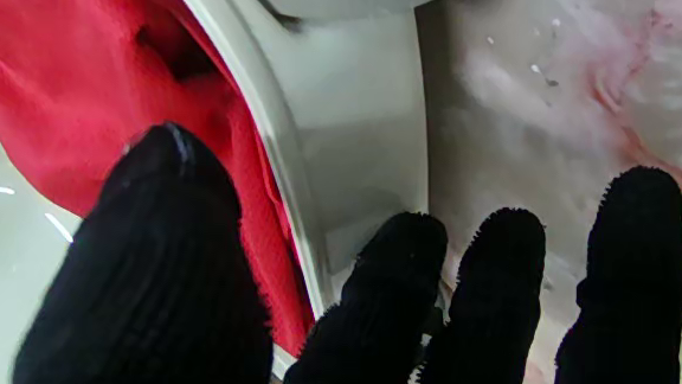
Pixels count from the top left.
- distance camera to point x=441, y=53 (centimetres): 18
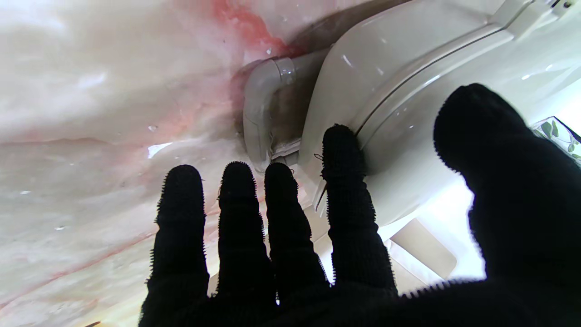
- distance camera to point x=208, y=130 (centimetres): 17
